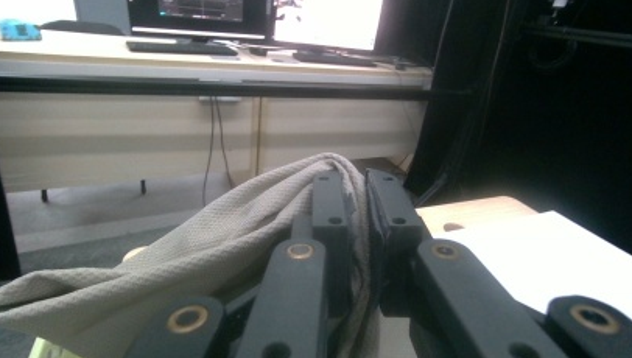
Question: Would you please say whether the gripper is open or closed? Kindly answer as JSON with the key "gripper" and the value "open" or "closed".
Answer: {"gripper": "closed"}

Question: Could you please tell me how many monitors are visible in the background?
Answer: Two

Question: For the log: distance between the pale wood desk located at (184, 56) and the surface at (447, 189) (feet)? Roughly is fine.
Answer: The distance separating the pale wood desk located at (184, 56) and the surface at (447, 189) is roughly 4 feet.

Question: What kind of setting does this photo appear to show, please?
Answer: An office or lab

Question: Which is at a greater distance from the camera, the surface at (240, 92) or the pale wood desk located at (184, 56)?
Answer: Of the two, the surface at (240, 92) and the pale wood desk located at (184, 56), the farther is the pale wood desk located at (184, 56).

